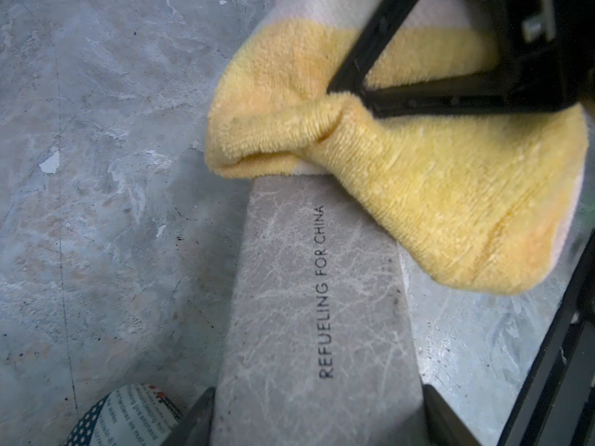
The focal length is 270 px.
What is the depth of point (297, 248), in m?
0.11
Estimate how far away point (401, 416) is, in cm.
7.9
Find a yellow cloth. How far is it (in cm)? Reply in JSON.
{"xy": [466, 186], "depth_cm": 10.2}
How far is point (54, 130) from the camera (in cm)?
24.1
